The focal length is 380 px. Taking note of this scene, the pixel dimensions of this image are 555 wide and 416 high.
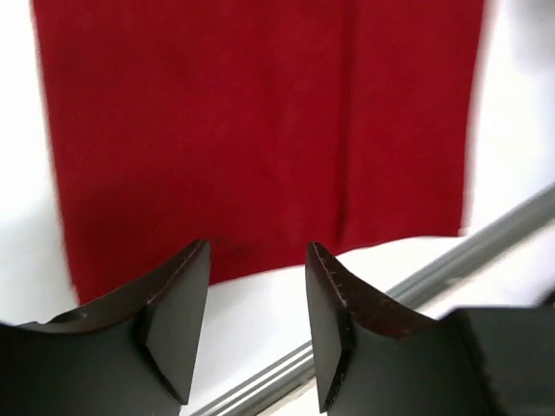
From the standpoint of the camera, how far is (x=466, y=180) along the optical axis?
0.29m

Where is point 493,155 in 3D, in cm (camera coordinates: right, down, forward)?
(17.0, -4.1, 29.9)

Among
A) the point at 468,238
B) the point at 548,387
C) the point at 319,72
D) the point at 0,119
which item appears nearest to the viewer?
the point at 548,387

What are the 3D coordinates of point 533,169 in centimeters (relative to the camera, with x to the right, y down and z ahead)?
(22.1, -3.3, 32.9)

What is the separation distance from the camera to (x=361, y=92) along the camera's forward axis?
225 millimetres

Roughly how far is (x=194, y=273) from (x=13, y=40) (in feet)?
0.38

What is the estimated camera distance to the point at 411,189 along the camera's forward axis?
0.872ft

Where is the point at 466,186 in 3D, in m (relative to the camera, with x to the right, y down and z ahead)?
(0.146, -0.016, 0.293)

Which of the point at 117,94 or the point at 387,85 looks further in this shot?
the point at 387,85

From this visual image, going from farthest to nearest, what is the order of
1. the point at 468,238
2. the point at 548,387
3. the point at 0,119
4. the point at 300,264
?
the point at 468,238, the point at 300,264, the point at 0,119, the point at 548,387

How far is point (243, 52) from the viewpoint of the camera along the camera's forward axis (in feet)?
0.61

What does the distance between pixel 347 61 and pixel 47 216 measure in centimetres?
17.4

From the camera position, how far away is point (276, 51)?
0.636 ft

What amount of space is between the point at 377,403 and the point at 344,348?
1.5 cm

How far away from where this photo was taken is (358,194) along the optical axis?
0.801ft

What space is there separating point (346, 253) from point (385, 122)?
88 mm

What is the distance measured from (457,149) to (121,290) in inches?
10.17

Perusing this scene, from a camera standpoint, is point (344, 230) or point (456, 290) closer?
point (344, 230)

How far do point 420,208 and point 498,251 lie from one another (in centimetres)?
11.8

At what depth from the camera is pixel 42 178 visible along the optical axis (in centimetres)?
16.0

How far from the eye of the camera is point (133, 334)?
0.237ft

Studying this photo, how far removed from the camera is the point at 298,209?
22.6cm

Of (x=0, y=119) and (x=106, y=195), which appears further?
(x=106, y=195)
